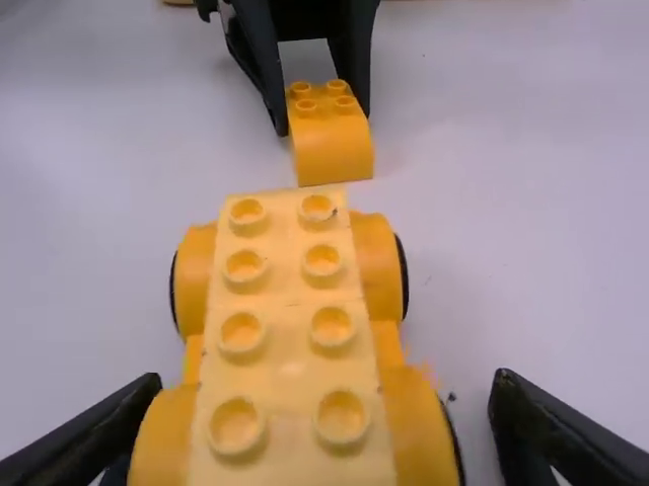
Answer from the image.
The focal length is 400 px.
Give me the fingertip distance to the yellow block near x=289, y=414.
~3.3 cm
